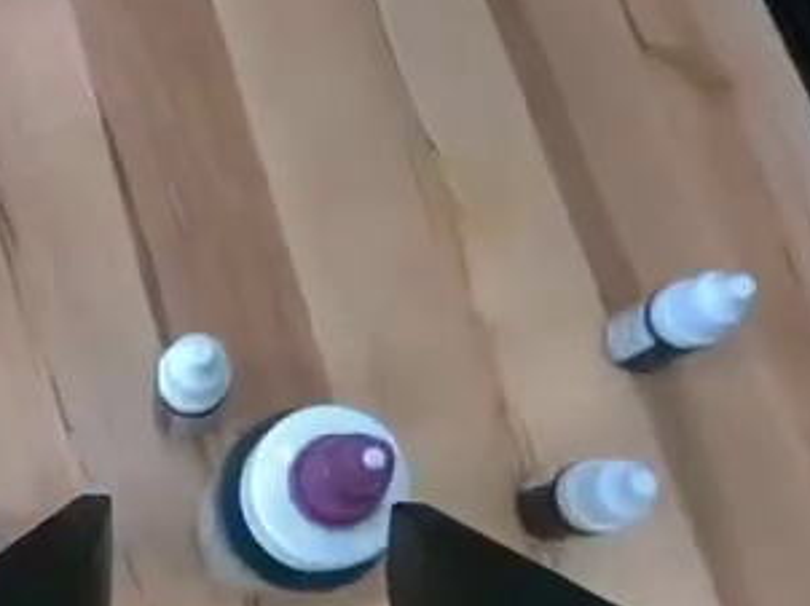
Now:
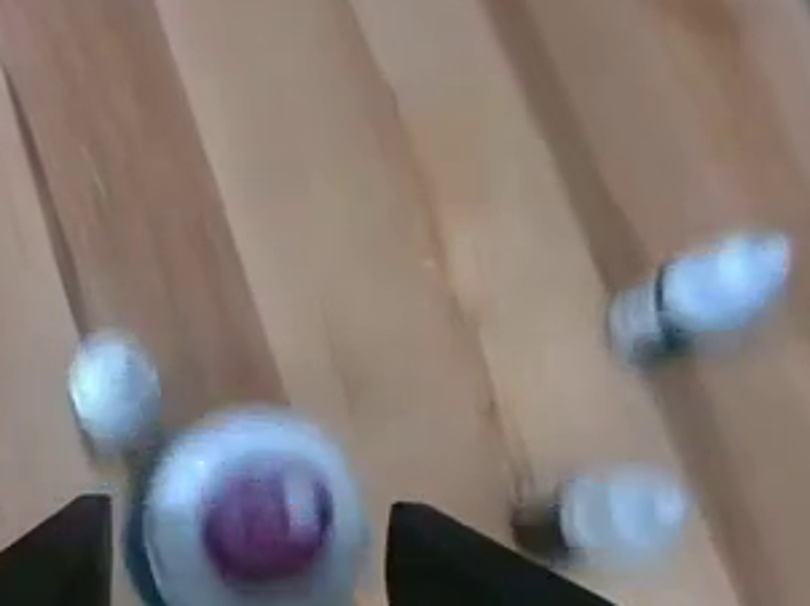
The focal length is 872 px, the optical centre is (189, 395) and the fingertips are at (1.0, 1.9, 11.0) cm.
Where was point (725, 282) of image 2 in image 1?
[703, 311]
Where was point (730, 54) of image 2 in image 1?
[723, 115]
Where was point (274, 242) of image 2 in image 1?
[325, 262]
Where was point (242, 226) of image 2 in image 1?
[299, 247]
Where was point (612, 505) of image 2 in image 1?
[603, 490]
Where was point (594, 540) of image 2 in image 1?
[587, 519]
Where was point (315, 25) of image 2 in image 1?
[365, 78]
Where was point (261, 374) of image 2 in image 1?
[310, 372]
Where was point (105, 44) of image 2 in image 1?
[185, 87]
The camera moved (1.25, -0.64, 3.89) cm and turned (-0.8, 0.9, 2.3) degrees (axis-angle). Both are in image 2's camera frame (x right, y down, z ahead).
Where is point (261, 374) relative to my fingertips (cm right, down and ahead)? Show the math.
Match in image 1: (310, 372)
Lens distortion: small
Without the rotation = (310, 372) rotated by (0.8, -0.9, -2.3) degrees = (295, 355)
Parallax in x = 295 - 261 = 34 px
Pixels from centre = 295 - 189 = 106 px
Depth = (focal length × move right - pixels from centre × move ahead) / parallax = (872 × 1.25 - 106 × 3.89) / 34 = (1090 - 412.34) / 34 = 677.66 / 34 = 19.9 cm
Right of the camera = (x - centre x) × depth / focal length = (261 - 189) × 19.9 / 872 = 1.6 cm
Down from the camera = (y - centre y) × depth / focal length = (374 - 395) × 19.9 / 872 = -0.5 cm
Offset = (right, down, depth) - fingertips = (1.6, -0.5, 19.9) - (1.0, 1.9, 11.0) = (0.6, -2.4, 8.9) cm
Would the fingertips close on that exact spot? no
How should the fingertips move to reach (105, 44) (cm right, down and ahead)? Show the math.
Match in image 1: (185, 87)
Lens distortion: small
Without the rotation = (185, 87) rotated by (0.8, -0.9, -2.3) degrees = (159, 74)
Parallax in x = 159 - 105 = 54 px
Pixels from centre = 159 - 189 = -30 px
Depth = (focal length × move right - pixels from centre × move ahead) / parallax = (872 × 1.25 - (-30) × 3.89) / 54 = (1090 - (-116.7)) / 54 = 1206.7 / 54 = 22.3 cm
Right of the camera = (x - centre x) × depth / focal length = (105 - 189) × 22.3 / 872 = -2.1 cm
Down from the camera = (y - centre y) × depth / focal length = (44 - 395) × 22.3 / 872 = -9.0 cm
Offset = (right, down, depth) - fingertips = (-2.1, -9.0, 22.3) - (1.0, 1.9, 11.0) = (-3.1, -10.9, 11.3) cm
Would the fingertips close on that exact spot? no
